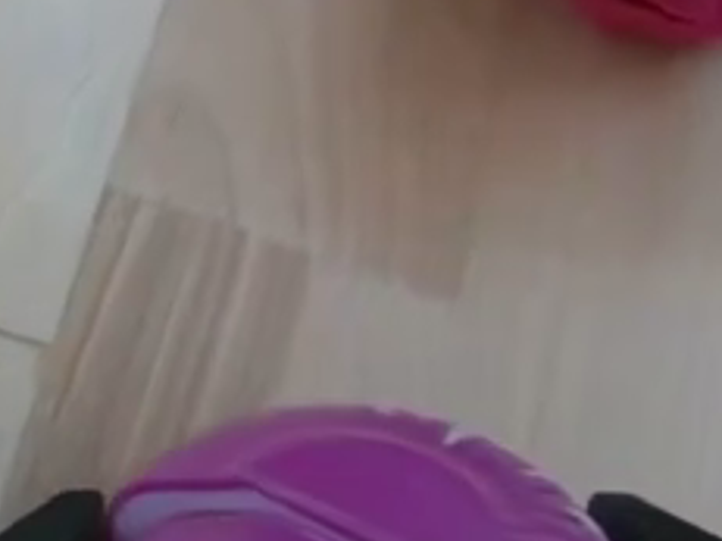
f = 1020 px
[request] Depth reading at the point at column 479, row 136?
A. 141 mm
B. 202 mm
C. 290 mm
[reply] A
[request] Tell me the distance between the camera and the point at column 35, row 329.
A. 302 mm
B. 493 mm
C. 113 mm
D. 185 mm
[reply] C
[request] Say the depth of the point at column 648, row 85.
A. 33 mm
B. 329 mm
C. 153 mm
D. 71 mm
[reply] C
[request] camera to the point at column 320, row 14 distance pls
A. 28 mm
B. 139 mm
C. 81 mm
D. 48 mm
[reply] B
[request] 60 mm: is the point at column 561, row 298 farther than that from the camera?
A. No
B. Yes
[reply] B
